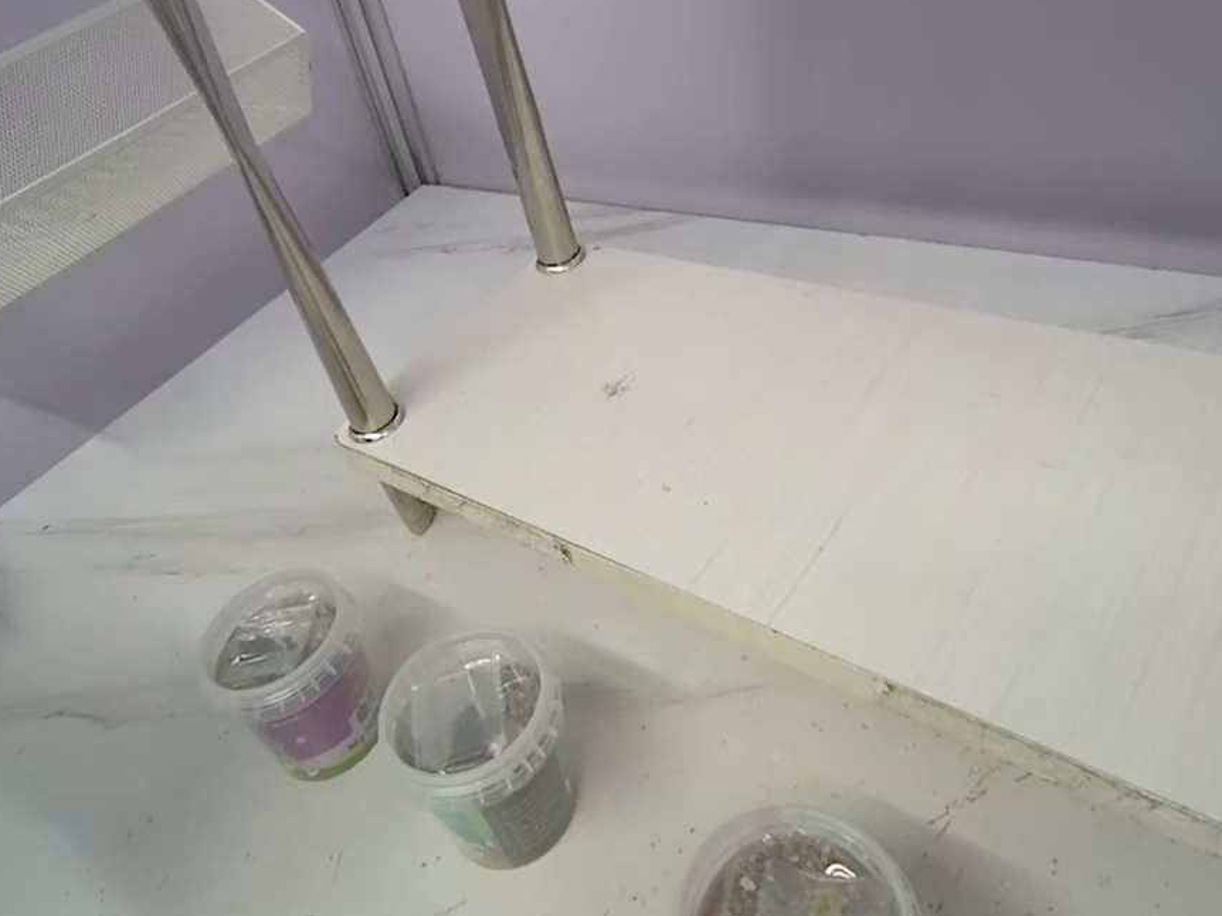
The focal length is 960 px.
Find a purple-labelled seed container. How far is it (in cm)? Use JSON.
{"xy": [285, 674], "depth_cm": 39.4}
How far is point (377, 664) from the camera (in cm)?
47.1
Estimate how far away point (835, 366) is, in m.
0.443
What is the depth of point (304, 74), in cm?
66.7
